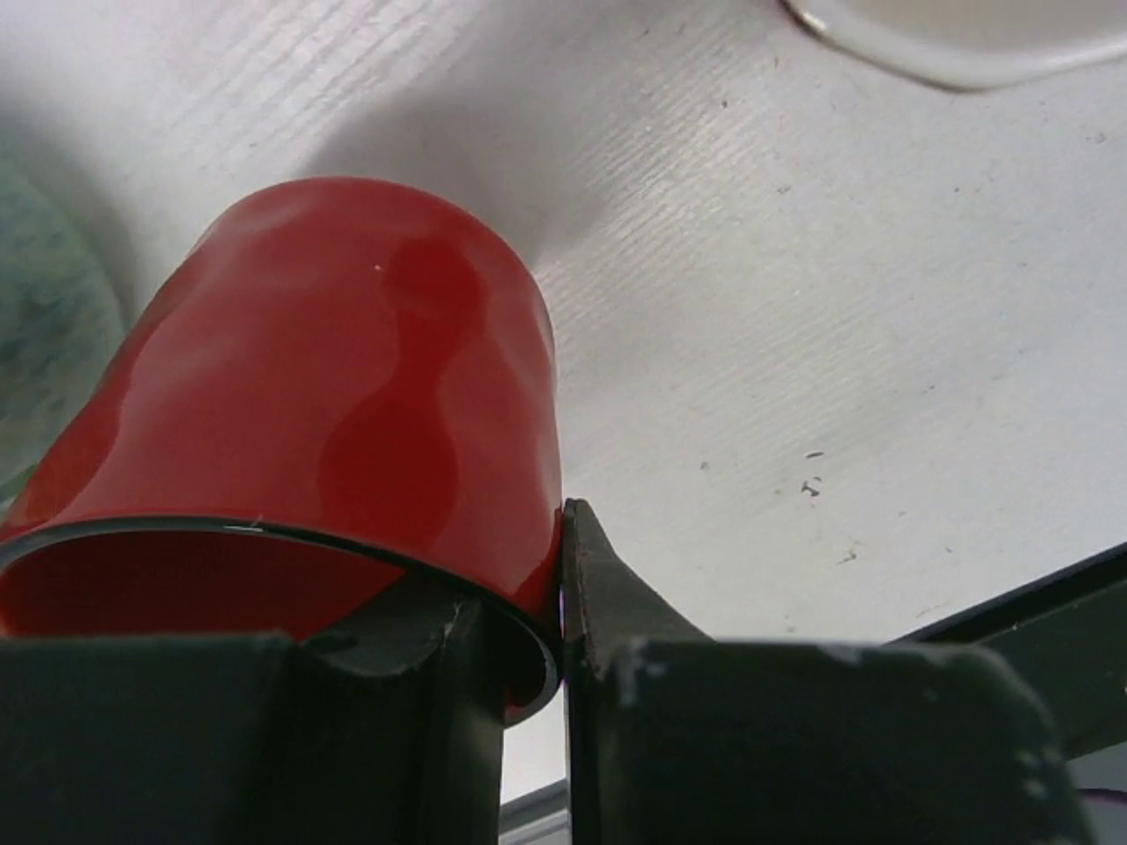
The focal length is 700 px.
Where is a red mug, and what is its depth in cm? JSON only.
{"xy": [319, 421], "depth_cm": 9.6}
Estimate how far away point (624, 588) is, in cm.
9.2
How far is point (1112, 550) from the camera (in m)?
0.278
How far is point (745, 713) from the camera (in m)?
0.031
